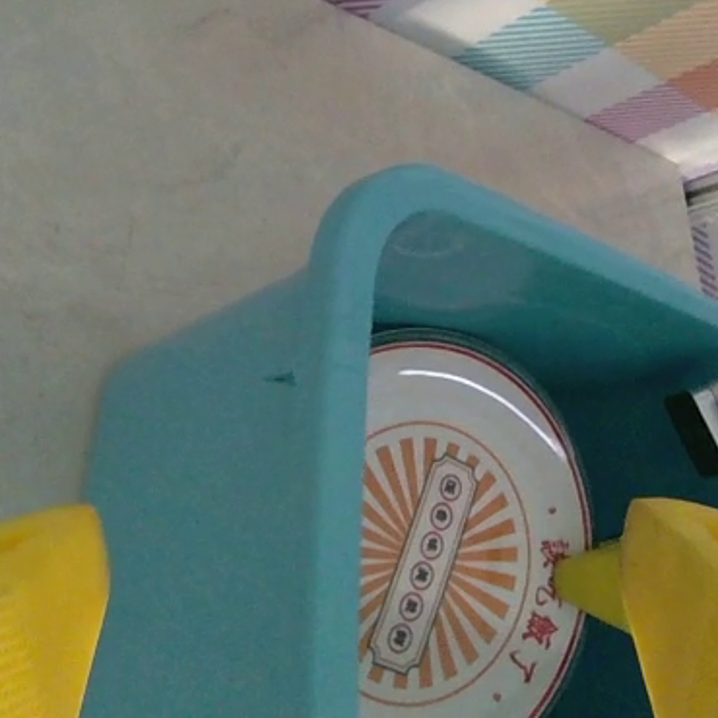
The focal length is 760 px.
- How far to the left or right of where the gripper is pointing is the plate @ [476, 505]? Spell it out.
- Five centimetres to the right
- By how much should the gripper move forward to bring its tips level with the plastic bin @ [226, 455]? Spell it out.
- Eleven centimetres
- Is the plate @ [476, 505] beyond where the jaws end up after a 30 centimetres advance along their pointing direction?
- No
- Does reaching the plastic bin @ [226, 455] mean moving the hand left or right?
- Left
